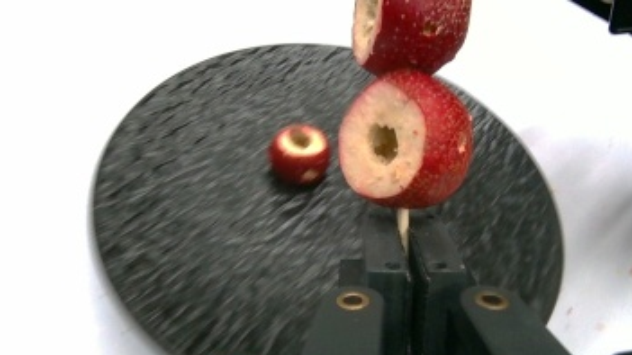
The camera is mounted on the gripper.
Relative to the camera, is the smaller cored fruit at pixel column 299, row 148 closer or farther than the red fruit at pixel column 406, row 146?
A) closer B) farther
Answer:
B
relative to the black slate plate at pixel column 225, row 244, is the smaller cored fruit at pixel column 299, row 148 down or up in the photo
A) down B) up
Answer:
B
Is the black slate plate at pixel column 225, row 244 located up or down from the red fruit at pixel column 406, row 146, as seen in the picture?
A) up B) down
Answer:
B
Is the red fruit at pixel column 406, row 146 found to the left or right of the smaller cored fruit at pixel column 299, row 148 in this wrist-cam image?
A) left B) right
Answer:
B
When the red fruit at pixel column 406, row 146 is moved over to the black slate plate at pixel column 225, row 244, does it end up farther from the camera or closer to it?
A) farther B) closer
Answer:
A
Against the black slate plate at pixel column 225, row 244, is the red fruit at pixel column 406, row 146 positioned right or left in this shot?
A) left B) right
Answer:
B
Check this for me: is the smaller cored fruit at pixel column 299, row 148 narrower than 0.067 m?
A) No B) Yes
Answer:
B
